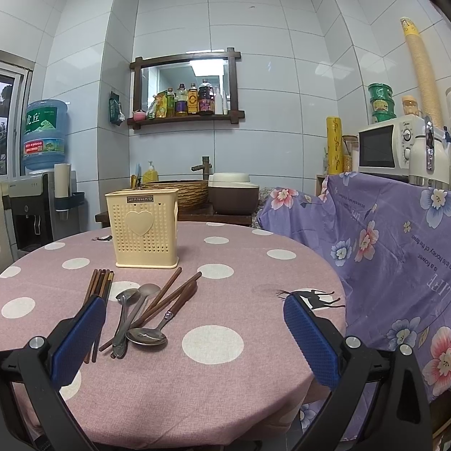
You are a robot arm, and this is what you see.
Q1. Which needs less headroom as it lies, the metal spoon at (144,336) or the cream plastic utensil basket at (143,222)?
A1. The metal spoon is less tall.

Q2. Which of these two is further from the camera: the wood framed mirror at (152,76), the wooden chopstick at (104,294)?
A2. The wood framed mirror is the more distant one.

